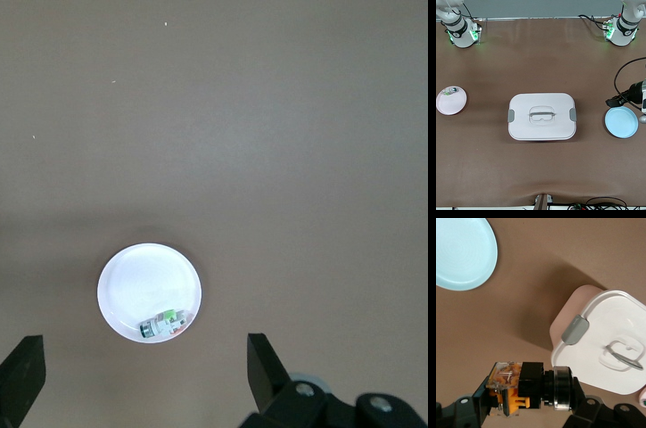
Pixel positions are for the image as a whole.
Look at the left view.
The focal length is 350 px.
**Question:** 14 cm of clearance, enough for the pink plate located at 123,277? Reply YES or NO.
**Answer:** NO.

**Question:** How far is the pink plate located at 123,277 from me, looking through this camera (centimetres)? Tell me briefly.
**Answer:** Around 61.5 cm.

